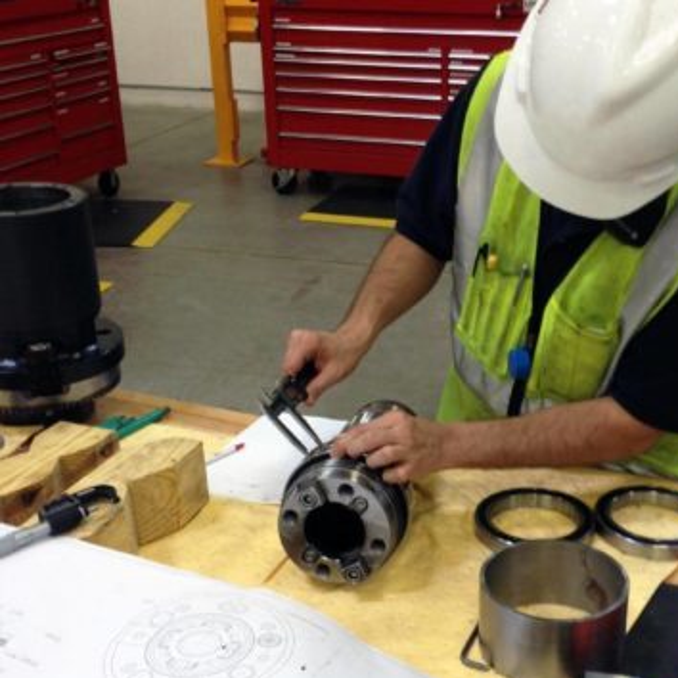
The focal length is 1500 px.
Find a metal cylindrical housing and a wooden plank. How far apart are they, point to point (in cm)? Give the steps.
Metal cylindrical housing: at (343, 512), depth ≈ 214.8 cm
Wooden plank: at (148, 495), depth ≈ 220.4 cm
Difference in the image plane ≈ 29.2 cm
Depth difference = 220.4 - 214.8 = 5.6 cm
Distance = √(difference in the image plane² + depth difference²) = √(29.2² + 5.6²) = 29.7 cm
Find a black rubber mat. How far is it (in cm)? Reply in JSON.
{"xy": [671, 677], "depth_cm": 196.3}
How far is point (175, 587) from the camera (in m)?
2.014
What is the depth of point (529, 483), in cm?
238.2
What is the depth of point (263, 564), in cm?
218.9
